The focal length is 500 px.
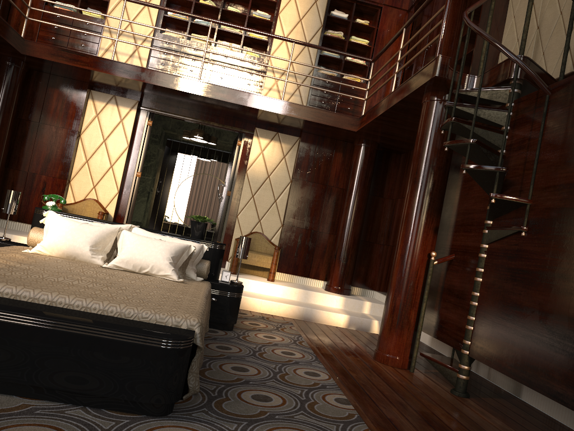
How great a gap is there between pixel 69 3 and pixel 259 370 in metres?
5.79

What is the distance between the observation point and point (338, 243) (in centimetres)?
613

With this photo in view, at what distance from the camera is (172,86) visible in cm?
558

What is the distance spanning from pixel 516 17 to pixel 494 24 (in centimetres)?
24

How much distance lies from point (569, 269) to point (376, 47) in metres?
4.86

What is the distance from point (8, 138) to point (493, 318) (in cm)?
540

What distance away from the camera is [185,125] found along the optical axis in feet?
25.9

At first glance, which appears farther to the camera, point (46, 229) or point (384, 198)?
point (384, 198)

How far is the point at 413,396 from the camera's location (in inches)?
123

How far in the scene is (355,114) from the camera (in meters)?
6.67

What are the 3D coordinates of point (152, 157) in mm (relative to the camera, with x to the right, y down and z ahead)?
(-2111, -912, 7817)

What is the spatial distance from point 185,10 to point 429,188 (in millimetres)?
4529

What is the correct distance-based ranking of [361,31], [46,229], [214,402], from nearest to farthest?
1. [214,402]
2. [46,229]
3. [361,31]

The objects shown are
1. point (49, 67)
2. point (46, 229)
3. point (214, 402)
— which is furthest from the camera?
point (49, 67)

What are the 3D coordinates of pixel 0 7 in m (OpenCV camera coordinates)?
(-3.42, -2.48, 5.94)

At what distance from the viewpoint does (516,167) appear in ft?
10.7

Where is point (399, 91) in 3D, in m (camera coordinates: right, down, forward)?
(1.02, -1.12, 4.47)

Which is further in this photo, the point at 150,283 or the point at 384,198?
the point at 384,198

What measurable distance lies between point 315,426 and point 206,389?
0.57 m

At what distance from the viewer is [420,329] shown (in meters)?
3.81

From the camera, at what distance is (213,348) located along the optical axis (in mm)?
3272

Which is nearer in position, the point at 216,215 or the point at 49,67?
the point at 49,67

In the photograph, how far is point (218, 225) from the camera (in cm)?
670
